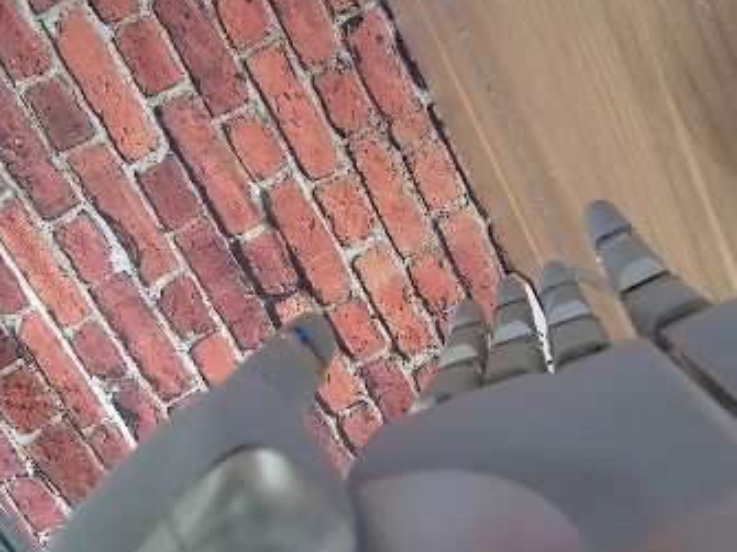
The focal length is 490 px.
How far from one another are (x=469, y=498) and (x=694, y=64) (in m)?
0.193

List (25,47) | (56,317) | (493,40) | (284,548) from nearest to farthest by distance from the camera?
(284,548) < (493,40) < (25,47) < (56,317)

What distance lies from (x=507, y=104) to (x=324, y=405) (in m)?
0.529

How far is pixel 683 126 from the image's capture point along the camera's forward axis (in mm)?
201

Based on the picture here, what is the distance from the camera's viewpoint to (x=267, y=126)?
69.8 centimetres

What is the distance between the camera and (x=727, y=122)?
175 mm

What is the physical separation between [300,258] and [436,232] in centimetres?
20.5

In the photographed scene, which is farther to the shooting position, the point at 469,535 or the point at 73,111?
the point at 73,111

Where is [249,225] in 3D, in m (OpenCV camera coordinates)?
(-0.165, -0.068, 0.726)

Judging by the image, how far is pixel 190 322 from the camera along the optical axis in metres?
0.758

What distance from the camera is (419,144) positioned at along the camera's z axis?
70.5 centimetres

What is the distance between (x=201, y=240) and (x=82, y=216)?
159 millimetres

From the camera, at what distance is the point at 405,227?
72.8 cm

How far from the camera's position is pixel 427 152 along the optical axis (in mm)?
708

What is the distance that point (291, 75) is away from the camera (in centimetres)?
68.5

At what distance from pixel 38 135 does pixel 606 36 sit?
29.05 inches

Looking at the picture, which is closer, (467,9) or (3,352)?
(467,9)

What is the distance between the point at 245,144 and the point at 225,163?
0.038 metres

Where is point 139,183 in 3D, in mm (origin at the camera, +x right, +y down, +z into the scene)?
(-310, -119, 717)

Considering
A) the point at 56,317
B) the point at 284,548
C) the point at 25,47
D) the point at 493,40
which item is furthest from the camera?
the point at 56,317

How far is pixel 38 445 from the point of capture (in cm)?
79.4

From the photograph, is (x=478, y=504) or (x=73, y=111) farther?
(x=73, y=111)

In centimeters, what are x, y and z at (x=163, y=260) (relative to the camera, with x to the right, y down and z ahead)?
(-28.5, -2.2, 73.9)
